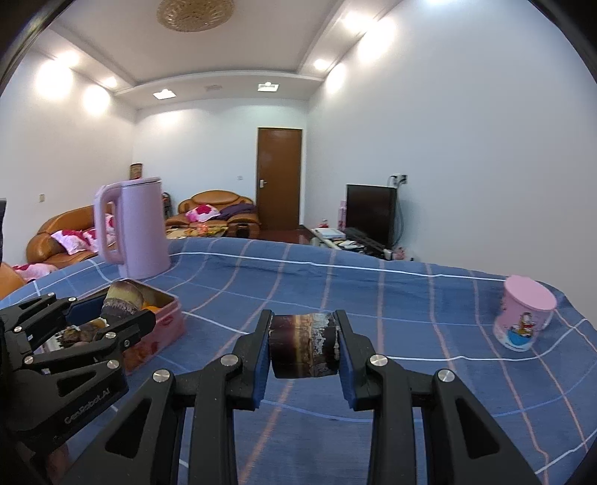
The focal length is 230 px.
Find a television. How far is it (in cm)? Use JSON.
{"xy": [369, 204], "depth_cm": 173.8}
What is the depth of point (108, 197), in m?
0.315
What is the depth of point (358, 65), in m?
1.824
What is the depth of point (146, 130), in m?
3.240
